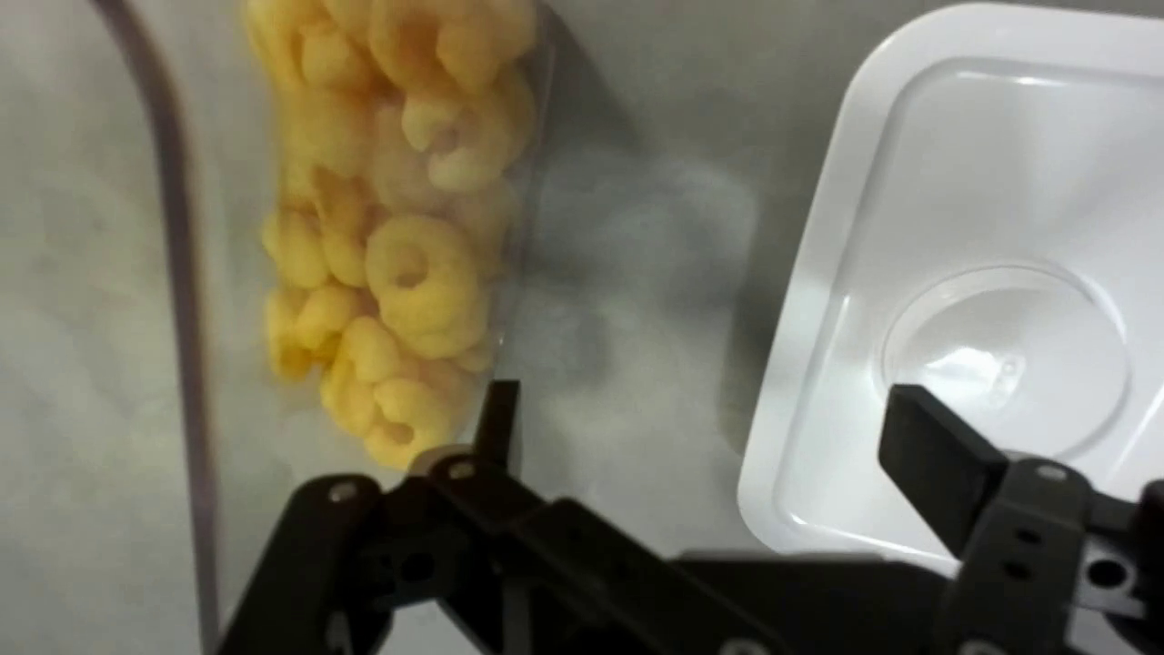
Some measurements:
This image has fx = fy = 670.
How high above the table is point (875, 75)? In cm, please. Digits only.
3.1

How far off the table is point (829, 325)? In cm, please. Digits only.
3.1

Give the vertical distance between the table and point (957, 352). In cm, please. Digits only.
3.8

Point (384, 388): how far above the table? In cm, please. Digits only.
5.2

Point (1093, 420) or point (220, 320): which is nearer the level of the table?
point (220, 320)

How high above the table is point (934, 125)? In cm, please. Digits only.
3.0

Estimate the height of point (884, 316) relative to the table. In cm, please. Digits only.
3.2

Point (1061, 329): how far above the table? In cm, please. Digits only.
3.6

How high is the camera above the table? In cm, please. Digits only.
20.5

